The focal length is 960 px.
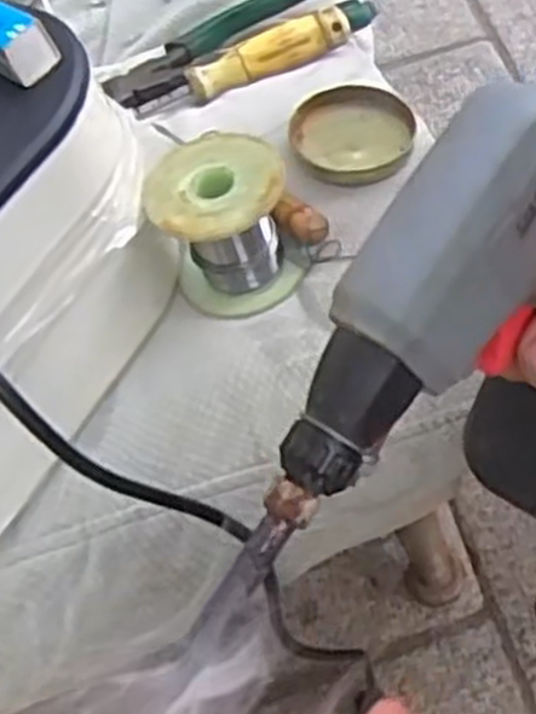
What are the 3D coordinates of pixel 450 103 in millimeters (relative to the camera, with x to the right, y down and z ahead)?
(210, -292, 1065)

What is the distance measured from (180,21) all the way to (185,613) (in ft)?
1.323

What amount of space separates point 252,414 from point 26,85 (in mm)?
174

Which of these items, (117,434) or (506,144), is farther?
(117,434)

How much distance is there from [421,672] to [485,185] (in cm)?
64.8

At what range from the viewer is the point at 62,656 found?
1.524 ft

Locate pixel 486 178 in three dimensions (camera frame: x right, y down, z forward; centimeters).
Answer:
(5.4, -4.4, 23.0)

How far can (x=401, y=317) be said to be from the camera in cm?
22.6

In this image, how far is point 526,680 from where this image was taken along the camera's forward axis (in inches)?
31.08

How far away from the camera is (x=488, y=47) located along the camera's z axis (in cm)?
110.4

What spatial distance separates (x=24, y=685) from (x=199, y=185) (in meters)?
0.234

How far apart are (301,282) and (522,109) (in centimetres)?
24.8

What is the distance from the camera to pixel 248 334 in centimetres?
46.7

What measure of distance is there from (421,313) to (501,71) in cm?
94.6

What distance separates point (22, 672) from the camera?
462mm

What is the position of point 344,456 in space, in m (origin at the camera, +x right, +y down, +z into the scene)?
(0.019, 0.023, 0.236)

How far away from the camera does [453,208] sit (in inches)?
9.04

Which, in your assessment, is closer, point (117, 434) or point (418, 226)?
point (418, 226)

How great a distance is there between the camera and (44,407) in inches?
17.04

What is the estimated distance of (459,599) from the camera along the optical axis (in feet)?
2.701
